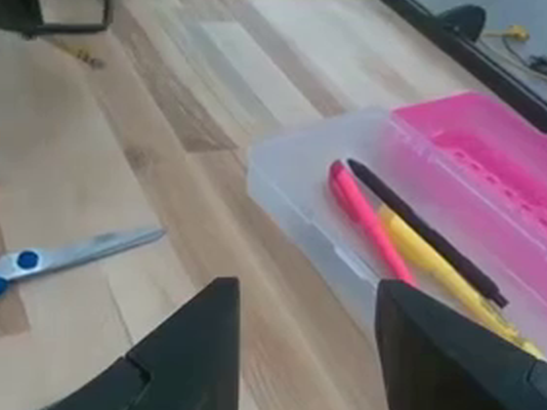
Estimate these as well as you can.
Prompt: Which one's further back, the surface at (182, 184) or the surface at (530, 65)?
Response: the surface at (530, 65)

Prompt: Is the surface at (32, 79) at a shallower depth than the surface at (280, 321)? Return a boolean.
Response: false

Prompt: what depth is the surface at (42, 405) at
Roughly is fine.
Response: 0.27 meters

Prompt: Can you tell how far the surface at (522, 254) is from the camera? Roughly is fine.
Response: 0.40 meters

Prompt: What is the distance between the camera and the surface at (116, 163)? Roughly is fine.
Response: 0.40 meters

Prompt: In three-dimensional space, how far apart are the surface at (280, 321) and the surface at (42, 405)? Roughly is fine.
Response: 0.13 meters

